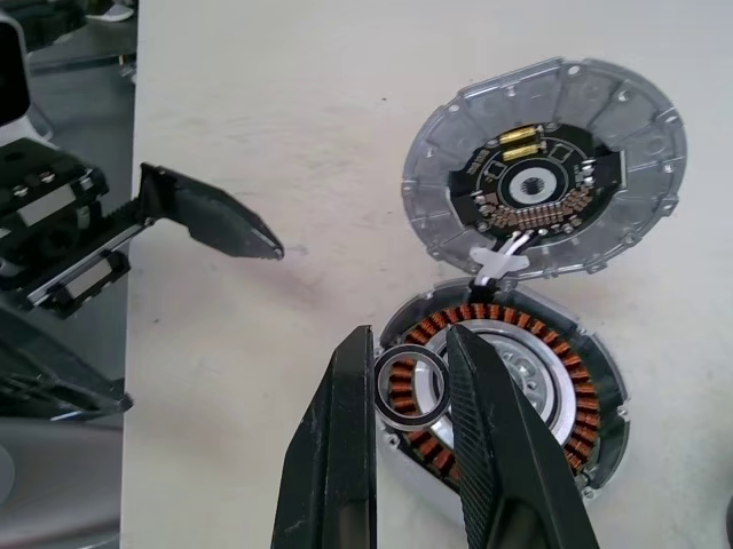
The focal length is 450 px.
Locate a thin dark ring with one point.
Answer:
(409, 353)

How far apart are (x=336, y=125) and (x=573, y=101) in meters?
0.207

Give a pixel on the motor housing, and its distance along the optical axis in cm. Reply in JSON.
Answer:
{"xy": [608, 420], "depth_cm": 15.3}

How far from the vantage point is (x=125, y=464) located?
0.172 metres

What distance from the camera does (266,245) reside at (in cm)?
16.9

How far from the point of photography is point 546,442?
0.224ft

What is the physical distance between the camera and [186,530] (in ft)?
0.513

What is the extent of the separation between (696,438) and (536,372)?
0.244 ft

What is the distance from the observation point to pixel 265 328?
0.212 metres

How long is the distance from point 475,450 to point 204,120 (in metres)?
0.319

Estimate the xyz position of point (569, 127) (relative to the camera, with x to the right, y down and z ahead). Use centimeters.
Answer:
(6.7, -4.6, 14.1)

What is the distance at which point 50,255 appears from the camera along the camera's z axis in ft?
0.567

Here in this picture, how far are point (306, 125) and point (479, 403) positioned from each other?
283 mm

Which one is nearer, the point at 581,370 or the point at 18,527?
the point at 581,370

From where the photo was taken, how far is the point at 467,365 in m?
0.085

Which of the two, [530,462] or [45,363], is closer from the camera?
[530,462]

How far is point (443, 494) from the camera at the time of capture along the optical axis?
0.461 feet

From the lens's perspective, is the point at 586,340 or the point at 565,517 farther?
the point at 586,340

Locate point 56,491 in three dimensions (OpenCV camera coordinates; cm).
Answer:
(-22.1, 15.9, 32.4)
